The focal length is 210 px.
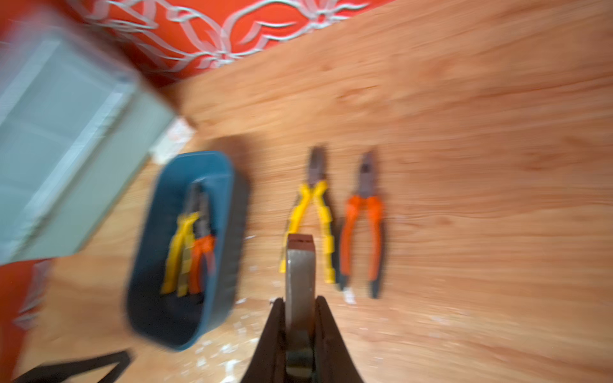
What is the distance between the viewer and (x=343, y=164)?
305mm

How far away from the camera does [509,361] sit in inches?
7.62

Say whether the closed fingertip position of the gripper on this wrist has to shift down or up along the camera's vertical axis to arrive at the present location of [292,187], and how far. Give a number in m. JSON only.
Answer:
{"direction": "up", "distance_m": 0.050}

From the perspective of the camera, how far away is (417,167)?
0.873 ft

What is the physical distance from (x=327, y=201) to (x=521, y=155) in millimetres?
217

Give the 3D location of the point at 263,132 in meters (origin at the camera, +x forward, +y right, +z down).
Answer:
(0.384, -0.066, -0.091)

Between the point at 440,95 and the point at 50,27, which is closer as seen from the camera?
the point at 440,95

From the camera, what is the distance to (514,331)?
197 mm

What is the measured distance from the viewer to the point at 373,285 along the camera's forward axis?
0.249 m

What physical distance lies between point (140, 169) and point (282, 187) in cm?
37.7

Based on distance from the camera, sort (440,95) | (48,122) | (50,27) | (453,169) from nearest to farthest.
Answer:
(453,169) < (440,95) < (50,27) < (48,122)

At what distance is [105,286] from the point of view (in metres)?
0.446

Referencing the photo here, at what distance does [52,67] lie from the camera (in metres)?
0.321

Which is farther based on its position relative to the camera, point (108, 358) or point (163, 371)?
point (163, 371)

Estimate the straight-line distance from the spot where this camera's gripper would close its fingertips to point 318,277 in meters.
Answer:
0.193

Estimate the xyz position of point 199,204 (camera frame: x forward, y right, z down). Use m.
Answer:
(0.380, -0.178, 0.027)

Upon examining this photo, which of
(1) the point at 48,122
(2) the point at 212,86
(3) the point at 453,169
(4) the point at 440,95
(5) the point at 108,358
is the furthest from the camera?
(2) the point at 212,86

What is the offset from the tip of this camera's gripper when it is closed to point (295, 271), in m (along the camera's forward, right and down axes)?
(-0.023, -0.002, -0.024)

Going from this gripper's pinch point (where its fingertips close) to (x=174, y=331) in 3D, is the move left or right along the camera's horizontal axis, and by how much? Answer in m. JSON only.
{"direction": "left", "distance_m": 0.177}

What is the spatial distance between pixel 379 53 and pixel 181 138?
411mm

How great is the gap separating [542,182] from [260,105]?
40.0 centimetres

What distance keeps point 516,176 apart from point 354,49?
0.908 ft

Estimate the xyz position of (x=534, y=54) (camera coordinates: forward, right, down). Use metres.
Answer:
(0.250, 0.274, -0.145)

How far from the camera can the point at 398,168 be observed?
0.900 ft

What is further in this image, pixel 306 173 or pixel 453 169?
pixel 306 173

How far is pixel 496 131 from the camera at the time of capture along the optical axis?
244mm

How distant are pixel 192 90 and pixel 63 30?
0.215 meters
